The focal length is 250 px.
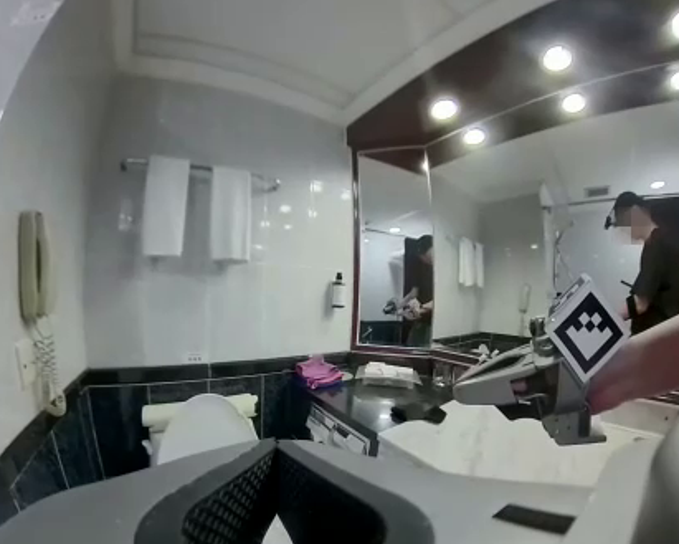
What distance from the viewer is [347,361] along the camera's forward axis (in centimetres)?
122.9

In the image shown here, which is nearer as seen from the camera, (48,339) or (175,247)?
(48,339)

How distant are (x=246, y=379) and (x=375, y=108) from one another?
144.9cm

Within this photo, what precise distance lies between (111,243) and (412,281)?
1299 millimetres

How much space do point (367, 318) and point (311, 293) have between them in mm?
336

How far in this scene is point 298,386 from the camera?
3.153 feet

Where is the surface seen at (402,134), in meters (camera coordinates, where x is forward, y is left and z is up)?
(1.273, -0.342, 0.710)

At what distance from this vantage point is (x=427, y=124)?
1.191 meters

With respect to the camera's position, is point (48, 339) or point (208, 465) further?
point (48, 339)

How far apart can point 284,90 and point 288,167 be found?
408 mm

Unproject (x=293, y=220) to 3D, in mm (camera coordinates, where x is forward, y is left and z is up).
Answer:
(1099, 198, 231)

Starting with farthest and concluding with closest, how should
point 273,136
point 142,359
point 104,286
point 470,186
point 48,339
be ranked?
point 470,186 → point 273,136 → point 142,359 → point 104,286 → point 48,339

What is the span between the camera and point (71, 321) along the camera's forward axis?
0.466 m

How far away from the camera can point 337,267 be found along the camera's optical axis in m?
1.229

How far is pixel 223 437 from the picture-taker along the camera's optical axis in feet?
2.075

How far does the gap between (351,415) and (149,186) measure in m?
1.008

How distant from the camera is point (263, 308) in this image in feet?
3.204

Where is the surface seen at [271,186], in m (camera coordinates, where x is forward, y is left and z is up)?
(1.049, 0.280, 0.381)

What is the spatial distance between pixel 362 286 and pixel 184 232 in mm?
863

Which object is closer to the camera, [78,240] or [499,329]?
[78,240]

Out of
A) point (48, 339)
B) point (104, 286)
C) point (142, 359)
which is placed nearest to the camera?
point (48, 339)

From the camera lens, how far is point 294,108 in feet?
3.846

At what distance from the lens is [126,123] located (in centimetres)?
68.8
